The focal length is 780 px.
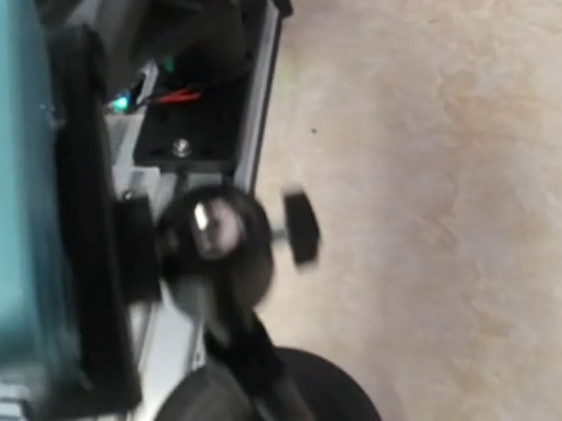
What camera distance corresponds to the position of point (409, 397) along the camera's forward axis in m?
0.383

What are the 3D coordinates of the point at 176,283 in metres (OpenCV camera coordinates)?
(-0.024, 0.017, 0.176)

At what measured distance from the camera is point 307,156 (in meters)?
0.502

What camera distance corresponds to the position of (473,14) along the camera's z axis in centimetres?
58.3

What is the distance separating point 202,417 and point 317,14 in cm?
35.2

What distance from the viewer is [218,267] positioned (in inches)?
6.81

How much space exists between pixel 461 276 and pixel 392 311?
0.045m

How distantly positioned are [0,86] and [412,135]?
0.419m

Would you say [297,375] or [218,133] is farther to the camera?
[218,133]

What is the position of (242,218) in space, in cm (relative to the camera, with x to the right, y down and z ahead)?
(-0.9, 0.2, 17.8)

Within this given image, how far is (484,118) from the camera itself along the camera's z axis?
507 millimetres

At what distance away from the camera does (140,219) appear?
16.9 cm

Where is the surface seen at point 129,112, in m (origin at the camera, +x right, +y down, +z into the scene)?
(-0.108, -0.070, 0.550)

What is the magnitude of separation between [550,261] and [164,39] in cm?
29.1

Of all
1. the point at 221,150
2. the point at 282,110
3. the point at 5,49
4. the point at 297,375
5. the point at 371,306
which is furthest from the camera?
the point at 282,110

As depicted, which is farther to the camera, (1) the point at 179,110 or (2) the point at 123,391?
(1) the point at 179,110

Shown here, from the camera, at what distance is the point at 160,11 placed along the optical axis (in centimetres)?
22.1

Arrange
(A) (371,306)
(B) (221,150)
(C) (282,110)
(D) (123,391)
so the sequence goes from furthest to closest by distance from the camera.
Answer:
(C) (282,110) > (B) (221,150) > (A) (371,306) > (D) (123,391)

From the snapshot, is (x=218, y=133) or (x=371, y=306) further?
(x=218, y=133)

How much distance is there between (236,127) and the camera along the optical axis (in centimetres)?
51.1

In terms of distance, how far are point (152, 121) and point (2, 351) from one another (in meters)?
0.433

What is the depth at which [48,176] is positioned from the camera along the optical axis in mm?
141

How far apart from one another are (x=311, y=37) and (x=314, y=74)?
4.4cm
